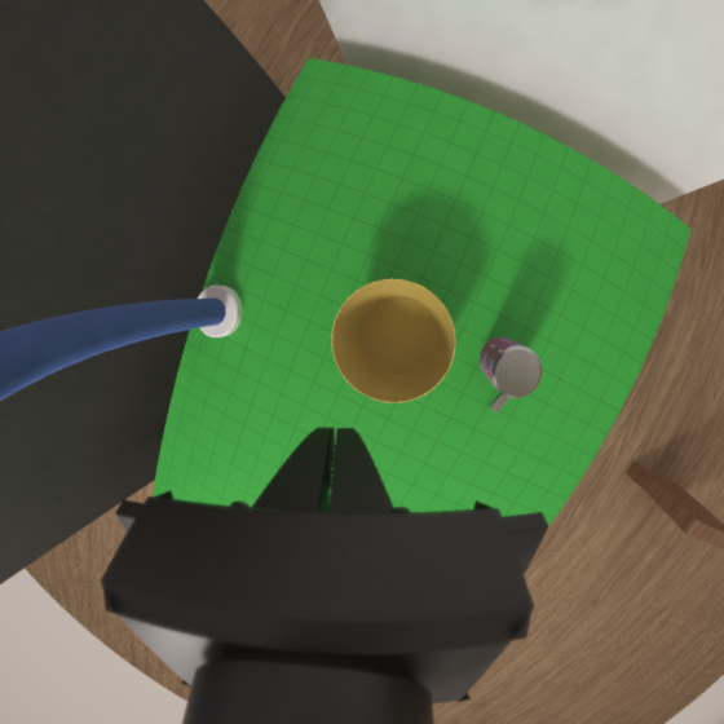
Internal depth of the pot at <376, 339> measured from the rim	0.101 m
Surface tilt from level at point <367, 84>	0 degrees
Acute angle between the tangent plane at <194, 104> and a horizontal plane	90 degrees
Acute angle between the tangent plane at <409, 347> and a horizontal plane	0 degrees
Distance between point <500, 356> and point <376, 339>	0.202 m
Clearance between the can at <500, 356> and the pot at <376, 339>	0.049 m
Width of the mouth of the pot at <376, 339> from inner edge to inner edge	0.154 m
